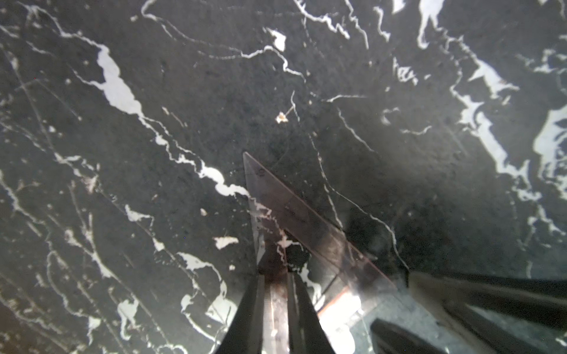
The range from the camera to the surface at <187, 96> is 8.0 cm.
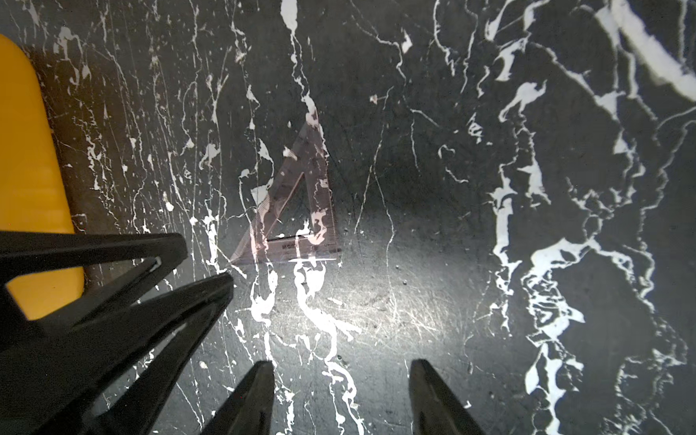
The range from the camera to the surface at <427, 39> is 14.1 cm.
